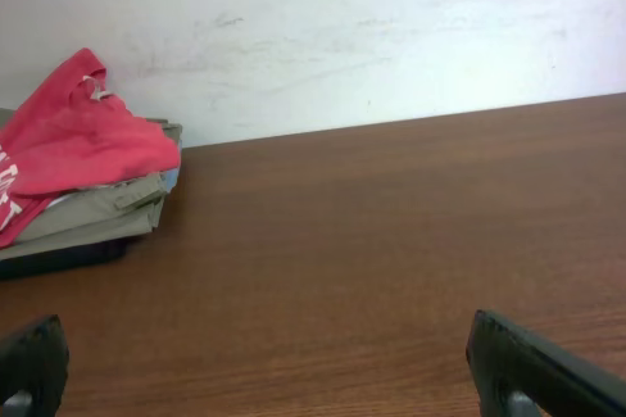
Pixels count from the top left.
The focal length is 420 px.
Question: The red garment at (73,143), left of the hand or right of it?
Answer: Left

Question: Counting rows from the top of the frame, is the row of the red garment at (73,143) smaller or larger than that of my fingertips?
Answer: Smaller

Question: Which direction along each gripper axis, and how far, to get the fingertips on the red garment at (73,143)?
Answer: Left: 21.0cm, down: 8.0cm, forward: 34.6cm

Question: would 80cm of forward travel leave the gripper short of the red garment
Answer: No

